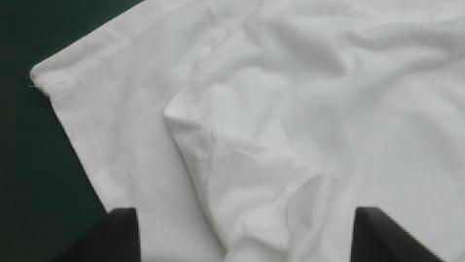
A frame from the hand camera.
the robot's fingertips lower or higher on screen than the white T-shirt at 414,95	lower
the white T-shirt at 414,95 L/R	right
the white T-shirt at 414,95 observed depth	13 in
